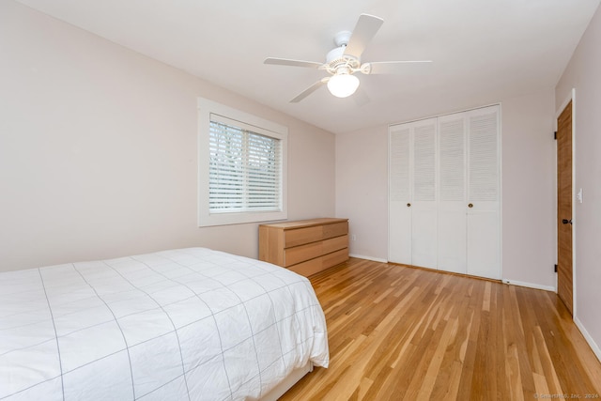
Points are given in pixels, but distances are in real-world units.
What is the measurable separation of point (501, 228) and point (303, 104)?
123 inches

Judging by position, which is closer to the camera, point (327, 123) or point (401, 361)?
point (401, 361)

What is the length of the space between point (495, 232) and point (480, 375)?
240 centimetres

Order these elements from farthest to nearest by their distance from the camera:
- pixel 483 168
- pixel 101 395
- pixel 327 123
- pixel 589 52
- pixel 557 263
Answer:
pixel 327 123
pixel 483 168
pixel 557 263
pixel 589 52
pixel 101 395

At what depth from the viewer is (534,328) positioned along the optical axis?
2057 millimetres

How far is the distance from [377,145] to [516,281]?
2.74 metres

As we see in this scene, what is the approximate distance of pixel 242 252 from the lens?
10.2 ft

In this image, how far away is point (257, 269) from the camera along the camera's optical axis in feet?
5.09

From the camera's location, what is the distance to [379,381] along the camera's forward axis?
4.85ft

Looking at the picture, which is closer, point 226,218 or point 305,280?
point 305,280

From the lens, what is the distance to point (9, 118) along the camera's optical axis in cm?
162

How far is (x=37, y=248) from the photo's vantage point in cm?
172

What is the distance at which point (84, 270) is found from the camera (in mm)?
1521

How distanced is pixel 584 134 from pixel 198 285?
10.1 feet

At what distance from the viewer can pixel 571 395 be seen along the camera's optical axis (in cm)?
135

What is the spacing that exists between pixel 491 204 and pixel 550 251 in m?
0.79

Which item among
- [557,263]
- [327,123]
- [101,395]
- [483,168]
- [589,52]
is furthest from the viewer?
[327,123]

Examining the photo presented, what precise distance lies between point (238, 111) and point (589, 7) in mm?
3068

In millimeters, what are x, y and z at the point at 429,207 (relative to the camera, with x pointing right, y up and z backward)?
(2030, -103, -3799)

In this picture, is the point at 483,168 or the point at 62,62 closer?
the point at 62,62

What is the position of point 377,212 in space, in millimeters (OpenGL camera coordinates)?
(1388, -219, -4328)

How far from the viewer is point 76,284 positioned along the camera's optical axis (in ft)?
4.21

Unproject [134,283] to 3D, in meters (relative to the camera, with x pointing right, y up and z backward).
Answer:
(-0.89, -0.44, -1.30)
